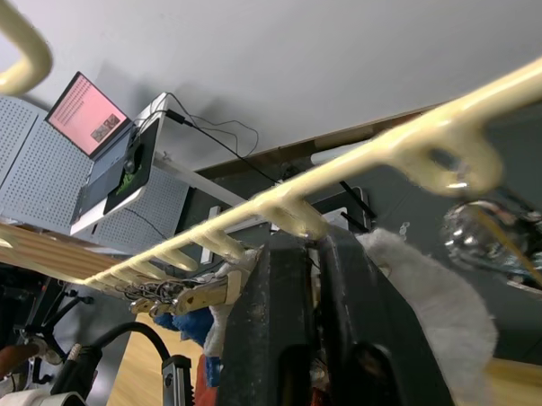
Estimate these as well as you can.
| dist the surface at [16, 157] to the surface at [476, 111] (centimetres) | 179.8 |
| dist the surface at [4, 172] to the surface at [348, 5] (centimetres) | 145.6 |
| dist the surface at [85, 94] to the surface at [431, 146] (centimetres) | 137.7 |
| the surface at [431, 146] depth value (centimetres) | 6.6 |
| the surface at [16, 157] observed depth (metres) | 1.470 |
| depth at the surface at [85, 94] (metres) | 1.211 |
